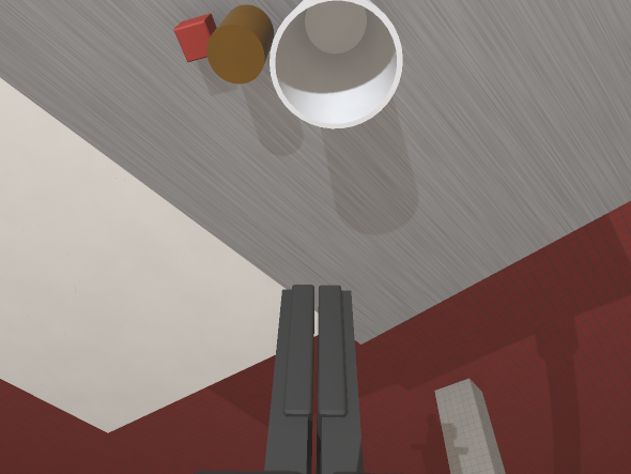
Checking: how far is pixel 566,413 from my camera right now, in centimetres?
190.0 centimetres
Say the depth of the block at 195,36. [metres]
0.299 metres
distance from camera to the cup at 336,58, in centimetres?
31.5 centimetres
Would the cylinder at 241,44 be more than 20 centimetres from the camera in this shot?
Yes
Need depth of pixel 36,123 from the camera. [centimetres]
36.8 centimetres
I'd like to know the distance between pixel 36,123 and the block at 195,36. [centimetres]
16.9 centimetres
